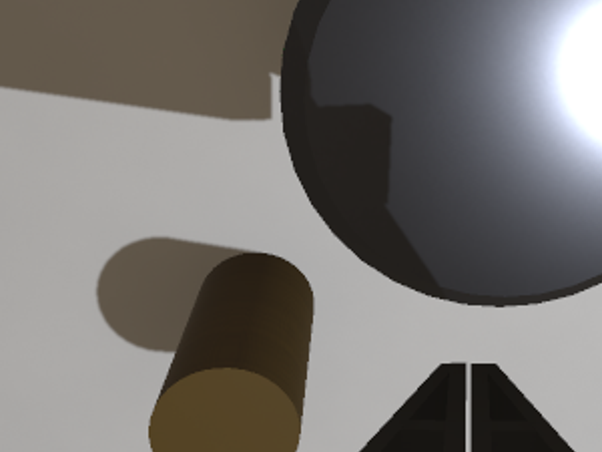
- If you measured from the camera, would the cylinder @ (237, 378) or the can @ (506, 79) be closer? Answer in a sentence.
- Between the cylinder @ (237, 378) and the can @ (506, 79), the lens is nearest to the can.
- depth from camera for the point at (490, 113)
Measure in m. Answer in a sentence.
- Relative to the camera, the point at (490, 113) sits at a depth of 0.131 meters.
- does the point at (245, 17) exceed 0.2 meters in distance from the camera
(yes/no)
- Yes
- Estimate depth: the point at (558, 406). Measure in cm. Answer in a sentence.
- From the lens, the point at (558, 406) is about 27.8 centimeters away.
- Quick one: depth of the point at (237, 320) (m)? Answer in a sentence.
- Looking through the camera, the point at (237, 320) is about 0.226 meters away.
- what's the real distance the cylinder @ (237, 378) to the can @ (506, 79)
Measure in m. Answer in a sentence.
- The real-world distance between the cylinder @ (237, 378) and the can @ (506, 79) is approximately 0.106 meters.
